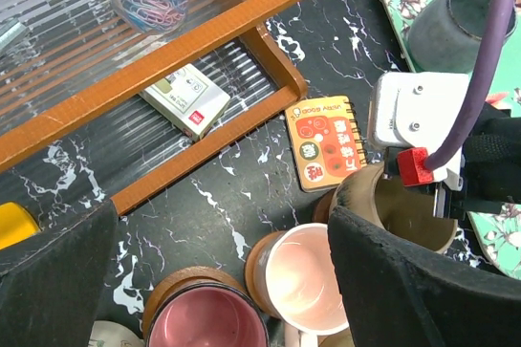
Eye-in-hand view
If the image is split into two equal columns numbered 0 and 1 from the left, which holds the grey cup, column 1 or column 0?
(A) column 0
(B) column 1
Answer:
(B) column 1
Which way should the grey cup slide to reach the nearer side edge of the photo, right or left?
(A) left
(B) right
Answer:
(B) right
